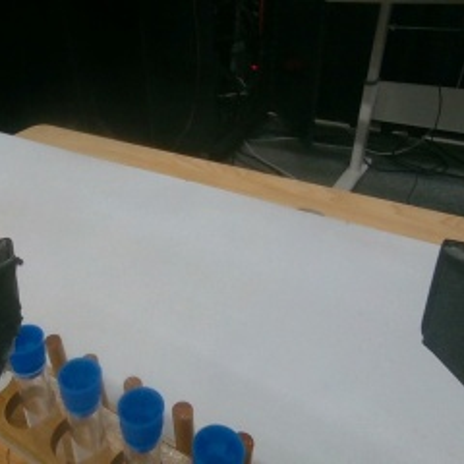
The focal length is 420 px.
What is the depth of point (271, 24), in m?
2.028
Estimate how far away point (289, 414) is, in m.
0.270
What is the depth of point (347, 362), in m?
0.300
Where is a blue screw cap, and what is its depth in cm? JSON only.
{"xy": [28, 356], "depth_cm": 17.0}
